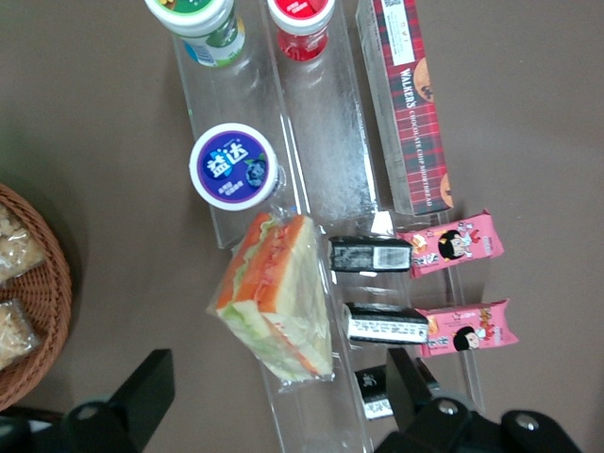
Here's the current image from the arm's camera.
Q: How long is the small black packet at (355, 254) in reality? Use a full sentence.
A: In the real world, the longest dimension of the small black packet at (355, 254) is about 0.072 metres.
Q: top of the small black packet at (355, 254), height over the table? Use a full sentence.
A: Measured up from the table, the highest point of the small black packet at (355, 254) is at 0.146 metres.
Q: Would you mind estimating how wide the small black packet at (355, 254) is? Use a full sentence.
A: The real width of the small black packet at (355, 254) is roughly 0.031 metres.
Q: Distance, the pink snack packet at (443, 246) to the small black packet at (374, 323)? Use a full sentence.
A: The distance of the pink snack packet at (443, 246) from the small black packet at (374, 323) is about 0.135 metres.
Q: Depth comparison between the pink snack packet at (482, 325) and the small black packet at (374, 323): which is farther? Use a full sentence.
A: Between the pink snack packet at (482, 325) and the small black packet at (374, 323), the object deeper in the scene is the pink snack packet.
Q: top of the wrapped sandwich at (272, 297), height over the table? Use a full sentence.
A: The top of the wrapped sandwich at (272, 297) is 0.264 metres above the table.
